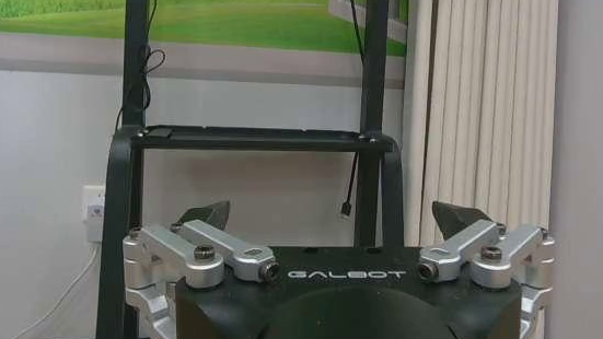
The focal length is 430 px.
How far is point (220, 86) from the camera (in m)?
1.021
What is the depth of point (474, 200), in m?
1.010
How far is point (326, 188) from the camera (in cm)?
108.5
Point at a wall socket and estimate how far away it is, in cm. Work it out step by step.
Location: (93, 193)
Edge pixels: (93, 185), (93, 242)
Size in the image = 242 − 185 = 57 px
Actual size ≈ 12.7 cm
Depth = focal length × actual size ÷ size in the image = 430 × 12.7 ÷ 57 = 95.8 cm
